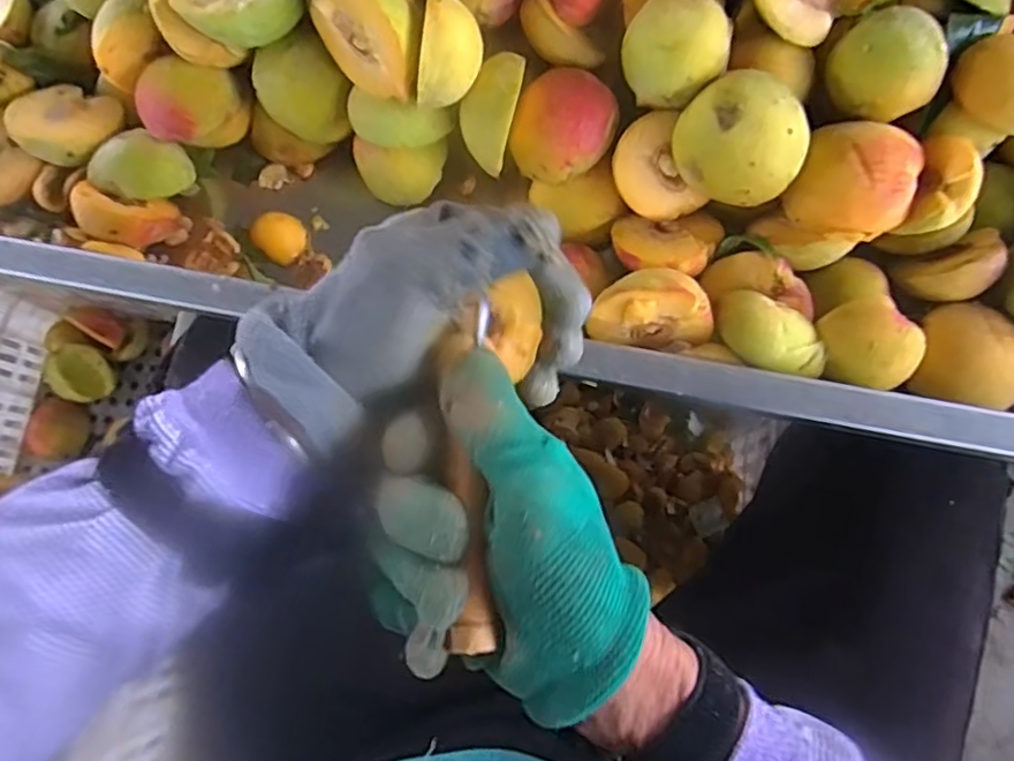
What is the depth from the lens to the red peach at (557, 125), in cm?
41.9
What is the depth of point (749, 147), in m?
0.352
